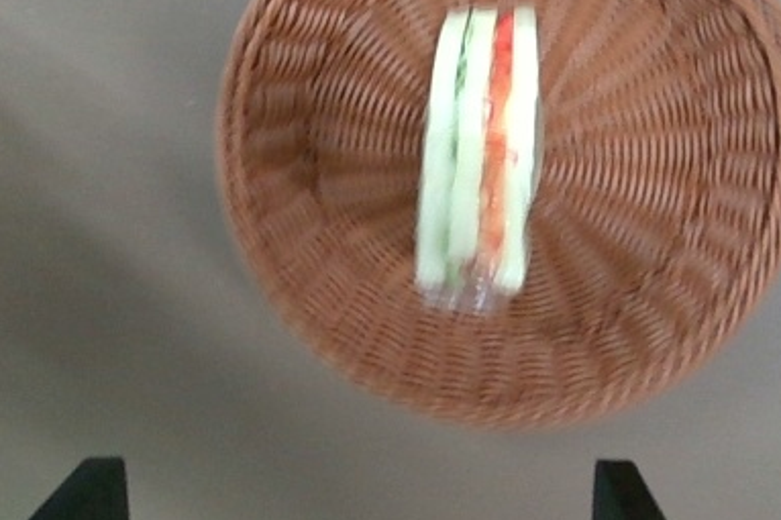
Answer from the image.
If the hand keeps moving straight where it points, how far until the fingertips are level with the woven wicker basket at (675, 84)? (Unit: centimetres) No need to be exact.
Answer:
approx. 27 centimetres
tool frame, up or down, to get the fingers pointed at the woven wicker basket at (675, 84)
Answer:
up
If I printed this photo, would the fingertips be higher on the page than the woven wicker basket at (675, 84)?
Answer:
no
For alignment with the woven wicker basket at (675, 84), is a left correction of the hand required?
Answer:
no
